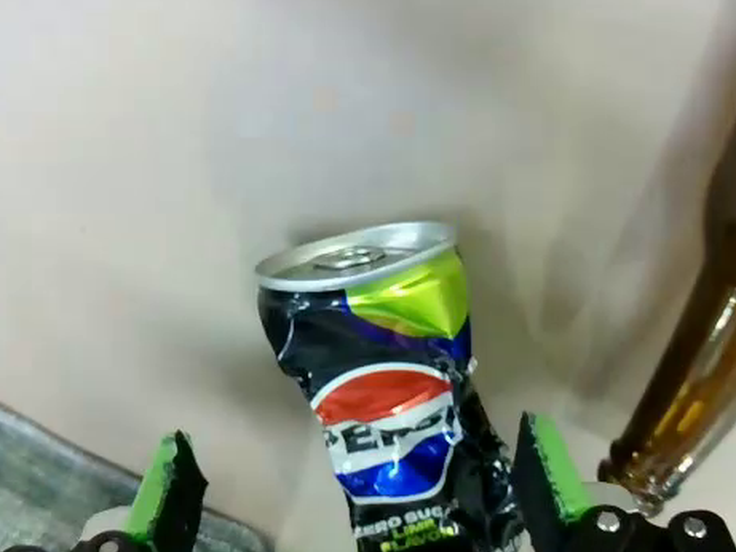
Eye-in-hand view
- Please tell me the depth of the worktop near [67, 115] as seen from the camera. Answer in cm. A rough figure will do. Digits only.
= 17
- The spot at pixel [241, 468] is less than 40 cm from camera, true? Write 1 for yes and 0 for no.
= 1
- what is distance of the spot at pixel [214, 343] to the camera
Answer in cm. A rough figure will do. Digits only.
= 19
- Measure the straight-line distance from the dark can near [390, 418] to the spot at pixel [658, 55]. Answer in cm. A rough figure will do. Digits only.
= 13
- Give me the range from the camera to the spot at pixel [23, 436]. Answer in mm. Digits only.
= 203
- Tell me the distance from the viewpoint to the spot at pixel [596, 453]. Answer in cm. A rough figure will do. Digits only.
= 19
